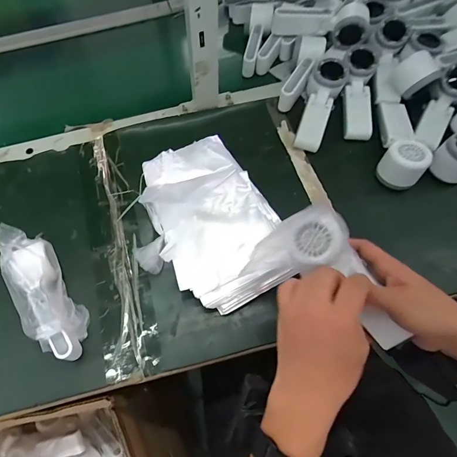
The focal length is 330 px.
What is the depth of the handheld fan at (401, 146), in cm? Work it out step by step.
Edges: (402, 103), (400, 190)
True size ≈ 13.6 cm
Size in pixels = sqrt((402 - 400)^2 + (190 - 103)^2) = 87 px
Distance from the camera = focal length * true size / size in pixels = 330 * 13.6 / 87 = 51.6 cm
